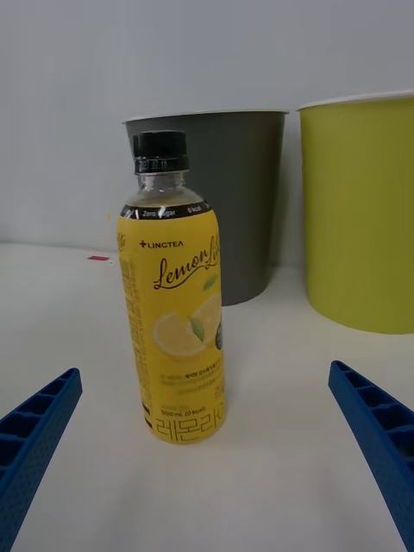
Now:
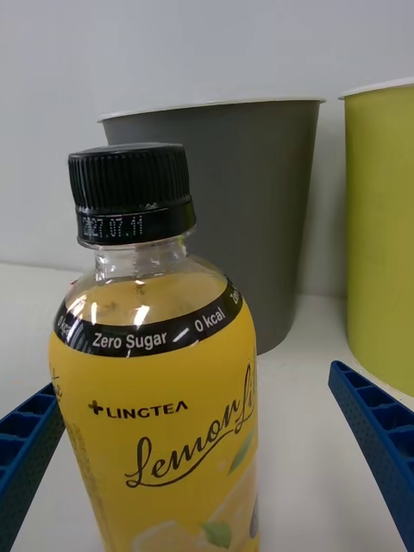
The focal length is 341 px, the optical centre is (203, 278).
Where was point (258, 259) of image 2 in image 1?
[237, 227]
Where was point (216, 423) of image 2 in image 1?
[196, 257]
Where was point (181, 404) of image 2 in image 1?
[180, 242]
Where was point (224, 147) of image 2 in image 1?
[213, 142]
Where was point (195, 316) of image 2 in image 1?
[187, 206]
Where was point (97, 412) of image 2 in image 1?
[143, 246]
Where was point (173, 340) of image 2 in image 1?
[178, 214]
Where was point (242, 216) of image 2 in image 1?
[225, 193]
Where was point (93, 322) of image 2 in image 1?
[142, 206]
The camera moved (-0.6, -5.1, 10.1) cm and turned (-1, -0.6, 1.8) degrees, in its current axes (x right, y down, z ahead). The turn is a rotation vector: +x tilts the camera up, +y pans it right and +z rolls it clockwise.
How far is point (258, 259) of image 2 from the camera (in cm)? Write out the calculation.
Match in image 1: (237, 227)
Lens distortion: small
Without the rotation = (237, 227) rotated by (1, 0.6, -1.8) degrees = (239, 220)
Parallax in y = 220 - 259 = -39 px
Pixels from centre = 220 - 278 = -58 px
Depth = (focal length * move down - pixels from centre * move ahead) / parallax = (341 * (-5.1) - (-58) * 10.1) / (-39) = (-1739.1 - (-585.8)) / (-39) = -1153.3 / (-39) = 29.6 cm
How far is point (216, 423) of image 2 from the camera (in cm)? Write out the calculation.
Match in image 1: (196, 257)
Lens distortion: small
Without the rotation = (196, 257) rotated by (1, 0.6, -1.8) degrees = (199, 251)
Parallax in y = 251 - 423 = -172 px
Pixels from centre = 251 - 278 = -27 px
Depth = (focal length * move down - pixels from centre * move ahead) / parallax = (341 * (-5.1) - (-27) * 10.1) / (-172) = (-1739.1 - (-272.7)) / (-172) = -1466.4 / (-172) = 8.5 cm
